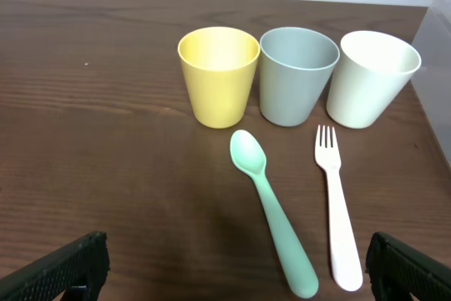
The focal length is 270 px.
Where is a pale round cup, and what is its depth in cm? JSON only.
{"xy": [367, 96], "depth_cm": 26.5}
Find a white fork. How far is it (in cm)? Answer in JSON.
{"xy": [346, 267], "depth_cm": 20.2}
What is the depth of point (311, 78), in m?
0.243
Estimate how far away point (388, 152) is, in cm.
28.8
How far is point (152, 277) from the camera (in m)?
0.198
